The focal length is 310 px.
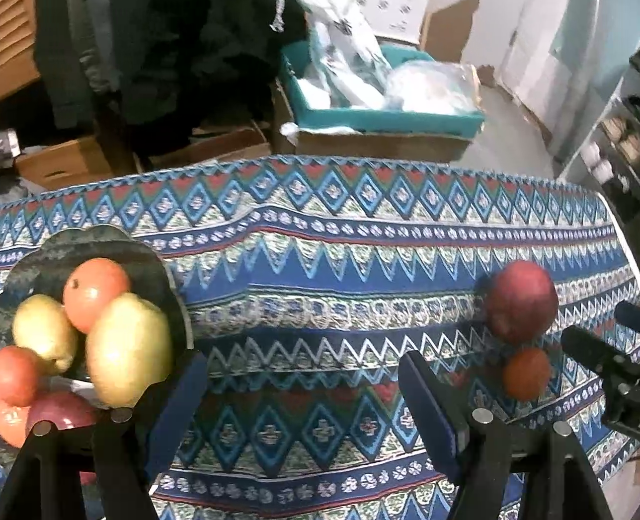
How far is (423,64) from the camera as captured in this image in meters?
0.435

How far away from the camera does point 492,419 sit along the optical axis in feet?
0.220

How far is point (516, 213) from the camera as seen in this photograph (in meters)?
0.324

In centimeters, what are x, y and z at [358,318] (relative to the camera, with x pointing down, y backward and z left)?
(4.5, -23.3, -3.0)

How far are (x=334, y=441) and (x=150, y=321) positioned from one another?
0.144 meters

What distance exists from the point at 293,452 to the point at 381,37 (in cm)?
78.8

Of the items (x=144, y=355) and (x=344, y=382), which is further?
(x=344, y=382)

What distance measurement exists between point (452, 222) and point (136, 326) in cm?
30.4

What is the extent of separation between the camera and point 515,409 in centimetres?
21.3

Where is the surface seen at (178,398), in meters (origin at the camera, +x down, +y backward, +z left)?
(0.042, -0.079, 0.043)

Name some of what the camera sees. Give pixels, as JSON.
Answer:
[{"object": "bowl", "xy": [30, 260]}]

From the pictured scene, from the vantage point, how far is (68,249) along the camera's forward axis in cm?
22.6

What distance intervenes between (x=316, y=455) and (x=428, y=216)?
9.65 inches

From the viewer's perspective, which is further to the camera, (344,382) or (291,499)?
(344,382)

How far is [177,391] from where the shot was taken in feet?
0.257

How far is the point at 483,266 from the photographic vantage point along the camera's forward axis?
0.289 meters

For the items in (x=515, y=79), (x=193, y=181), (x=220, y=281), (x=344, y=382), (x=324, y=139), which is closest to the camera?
(x=344, y=382)

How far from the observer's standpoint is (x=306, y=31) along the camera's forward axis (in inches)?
20.49
